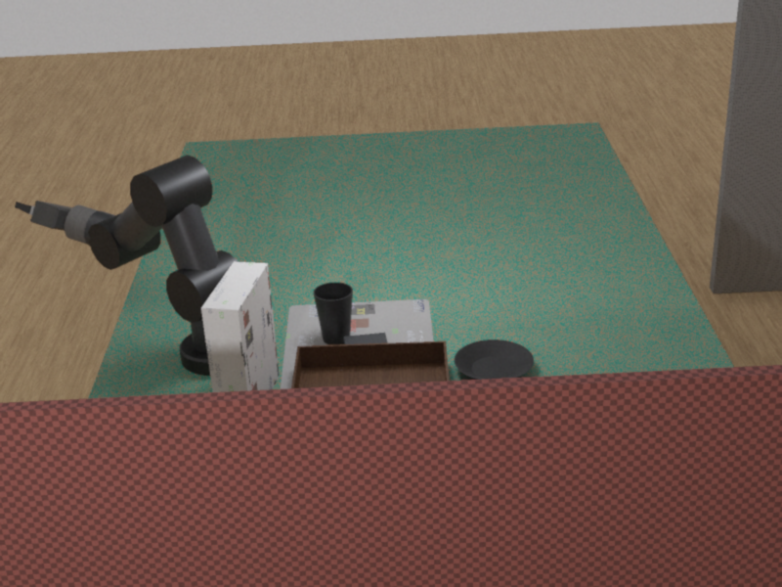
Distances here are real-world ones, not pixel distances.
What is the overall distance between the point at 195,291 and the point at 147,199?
179 millimetres

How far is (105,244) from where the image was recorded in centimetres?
226.0

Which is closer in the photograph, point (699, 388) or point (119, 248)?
point (699, 388)

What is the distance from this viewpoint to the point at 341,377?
2.044 m

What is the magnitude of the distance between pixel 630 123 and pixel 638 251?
2.606 m

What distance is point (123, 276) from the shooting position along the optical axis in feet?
12.532

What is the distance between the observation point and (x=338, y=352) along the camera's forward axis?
2.062 meters

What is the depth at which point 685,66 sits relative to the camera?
561.6 centimetres

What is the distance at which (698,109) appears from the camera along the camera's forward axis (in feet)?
16.576

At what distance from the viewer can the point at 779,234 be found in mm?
3445

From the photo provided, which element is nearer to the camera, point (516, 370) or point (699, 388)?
point (699, 388)

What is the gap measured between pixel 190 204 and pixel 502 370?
62.7 centimetres

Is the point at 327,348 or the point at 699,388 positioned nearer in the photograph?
the point at 699,388

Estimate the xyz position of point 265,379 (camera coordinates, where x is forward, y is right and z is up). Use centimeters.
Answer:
(197.7, -21.8, -14.9)

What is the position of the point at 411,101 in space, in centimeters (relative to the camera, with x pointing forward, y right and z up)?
(531.2, 9.4, 89.7)

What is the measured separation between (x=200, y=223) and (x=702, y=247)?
2293 mm

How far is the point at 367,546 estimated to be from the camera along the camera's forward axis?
1.403 metres

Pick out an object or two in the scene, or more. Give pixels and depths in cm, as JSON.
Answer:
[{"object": "box", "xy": [241, 331], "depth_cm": 183.6}, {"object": "cup", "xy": [334, 311], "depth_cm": 210.6}]
